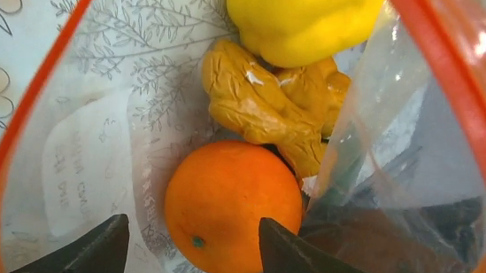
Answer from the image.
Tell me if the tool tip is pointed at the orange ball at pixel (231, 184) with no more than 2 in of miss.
yes
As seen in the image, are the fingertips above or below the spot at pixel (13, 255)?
Above.
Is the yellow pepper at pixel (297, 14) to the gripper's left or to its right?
Right.
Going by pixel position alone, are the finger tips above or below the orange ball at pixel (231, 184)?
Below.
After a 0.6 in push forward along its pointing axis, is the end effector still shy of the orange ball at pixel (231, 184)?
yes
